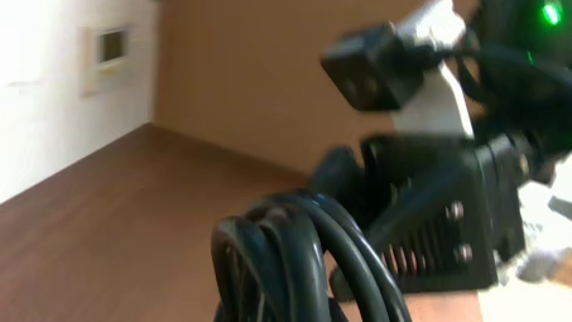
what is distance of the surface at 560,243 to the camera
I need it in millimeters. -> 2070mm.
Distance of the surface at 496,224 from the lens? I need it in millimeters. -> 184mm.
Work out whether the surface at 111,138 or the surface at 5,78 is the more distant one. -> The surface at 111,138.
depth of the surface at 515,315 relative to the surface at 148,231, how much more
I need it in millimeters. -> 1216mm.
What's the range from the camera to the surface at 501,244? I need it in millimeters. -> 190mm.
